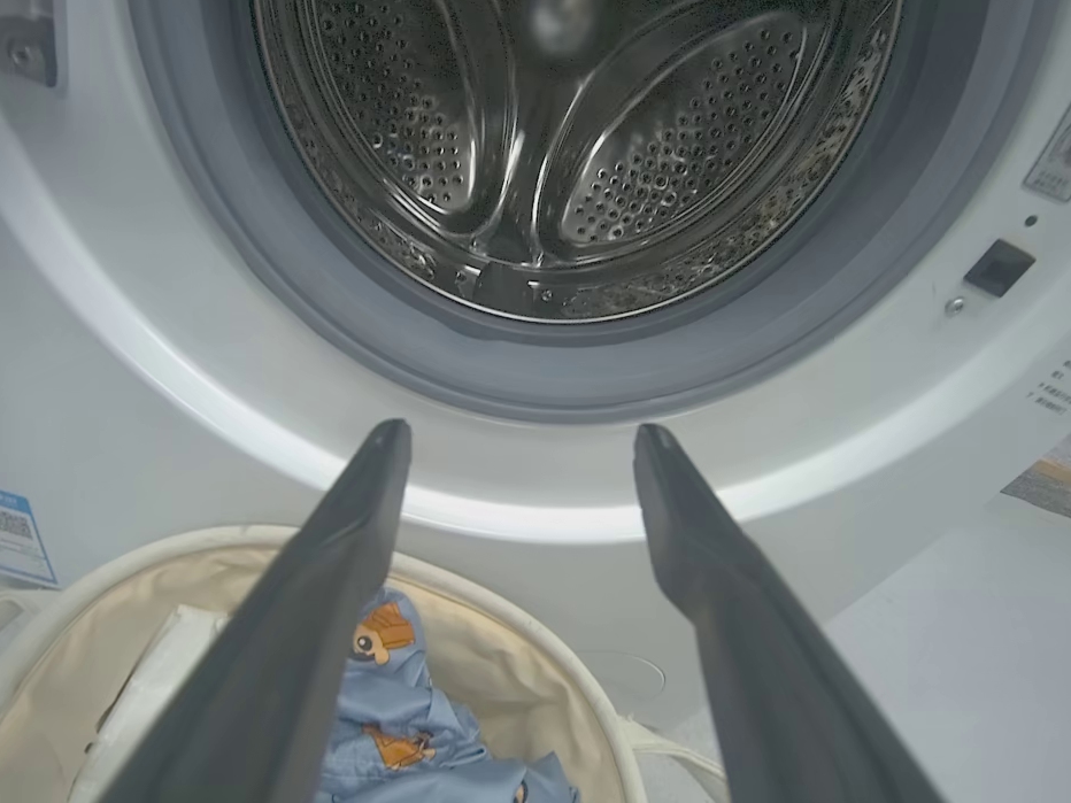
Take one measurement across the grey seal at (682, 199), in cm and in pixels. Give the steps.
Real size: about 30.3 cm
Endpoints: (206, 199), (970, 199)
Size in pixels = 970 - 206 = 764 px
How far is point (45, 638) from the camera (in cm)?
22.8
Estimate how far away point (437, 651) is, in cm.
31.9
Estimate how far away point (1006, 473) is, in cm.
28.4
